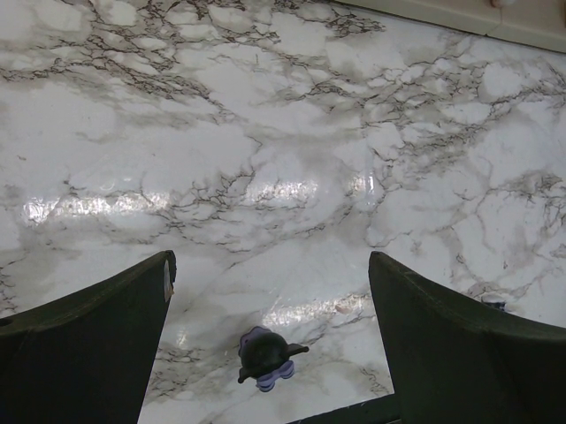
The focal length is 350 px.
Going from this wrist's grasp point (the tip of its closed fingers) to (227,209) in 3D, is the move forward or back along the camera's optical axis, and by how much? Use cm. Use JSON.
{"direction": "forward", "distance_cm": 15.1}

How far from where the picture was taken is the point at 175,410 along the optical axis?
27.5cm

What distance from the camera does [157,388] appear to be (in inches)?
10.71

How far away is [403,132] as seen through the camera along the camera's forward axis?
368 millimetres

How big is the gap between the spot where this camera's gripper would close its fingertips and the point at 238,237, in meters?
0.16

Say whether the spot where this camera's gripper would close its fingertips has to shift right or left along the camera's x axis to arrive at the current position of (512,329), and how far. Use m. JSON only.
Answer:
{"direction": "right", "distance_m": 0.050}

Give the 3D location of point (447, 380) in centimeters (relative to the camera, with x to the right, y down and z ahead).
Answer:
(3.6, 3.7, 7.7)

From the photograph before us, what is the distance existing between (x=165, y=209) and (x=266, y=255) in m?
0.09

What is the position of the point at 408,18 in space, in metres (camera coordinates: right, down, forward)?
(0.136, -0.220, 0.380)

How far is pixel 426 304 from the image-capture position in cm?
8.8

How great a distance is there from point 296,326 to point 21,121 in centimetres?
27.3

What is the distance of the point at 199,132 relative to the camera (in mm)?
296

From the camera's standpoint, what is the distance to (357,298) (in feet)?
1.10

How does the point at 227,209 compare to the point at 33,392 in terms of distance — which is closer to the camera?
the point at 33,392

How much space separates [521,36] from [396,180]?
256 mm

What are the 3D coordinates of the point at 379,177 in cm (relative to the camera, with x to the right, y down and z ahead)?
(9.7, -4.0, 35.3)

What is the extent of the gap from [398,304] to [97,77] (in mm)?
282

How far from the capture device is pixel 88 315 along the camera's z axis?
8.6 cm

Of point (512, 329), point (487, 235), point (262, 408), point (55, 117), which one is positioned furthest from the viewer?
point (487, 235)

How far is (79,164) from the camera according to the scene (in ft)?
0.86

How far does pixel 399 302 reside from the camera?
0.356 feet

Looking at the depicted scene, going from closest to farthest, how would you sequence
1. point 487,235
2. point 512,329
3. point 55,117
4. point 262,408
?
point 512,329 < point 55,117 < point 262,408 < point 487,235

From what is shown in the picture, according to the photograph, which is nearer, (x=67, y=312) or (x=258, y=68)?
(x=67, y=312)

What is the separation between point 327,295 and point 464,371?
0.26 meters

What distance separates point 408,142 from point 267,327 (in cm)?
23.8

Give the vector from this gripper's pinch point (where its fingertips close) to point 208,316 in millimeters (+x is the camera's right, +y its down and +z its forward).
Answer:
(-58, 65, 139)

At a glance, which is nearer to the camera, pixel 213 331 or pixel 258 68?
pixel 213 331
